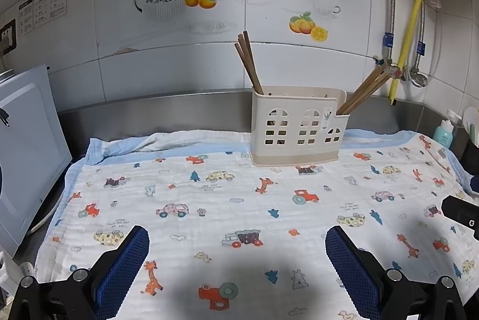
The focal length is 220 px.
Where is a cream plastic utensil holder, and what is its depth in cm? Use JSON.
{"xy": [297, 125], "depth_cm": 38.0}
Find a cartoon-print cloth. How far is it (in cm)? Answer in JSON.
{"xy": [237, 301], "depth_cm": 21.3}
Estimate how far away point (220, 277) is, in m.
0.240
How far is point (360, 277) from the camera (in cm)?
6.7
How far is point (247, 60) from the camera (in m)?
0.323
